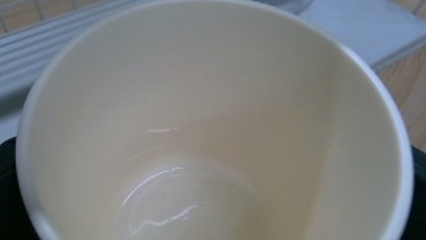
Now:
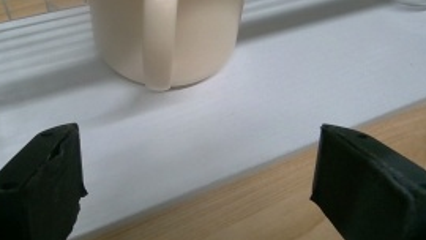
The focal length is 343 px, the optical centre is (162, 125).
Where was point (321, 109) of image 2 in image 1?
hidden
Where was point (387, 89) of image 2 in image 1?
hidden
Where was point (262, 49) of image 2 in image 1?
hidden
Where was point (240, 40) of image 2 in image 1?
hidden
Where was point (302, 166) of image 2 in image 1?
hidden
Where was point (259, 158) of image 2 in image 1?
hidden
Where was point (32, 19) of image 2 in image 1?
out of view
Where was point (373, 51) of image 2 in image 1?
hidden
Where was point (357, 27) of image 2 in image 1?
hidden
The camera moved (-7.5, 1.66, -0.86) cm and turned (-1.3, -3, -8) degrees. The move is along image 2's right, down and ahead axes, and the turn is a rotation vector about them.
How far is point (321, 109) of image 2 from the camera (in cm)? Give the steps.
Match in image 1: hidden, so can't triangulate
Estimated depth ≈ 19.1 cm
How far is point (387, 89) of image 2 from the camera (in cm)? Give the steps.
Match in image 1: hidden, so can't triangulate
Estimated depth ≈ 20.1 cm
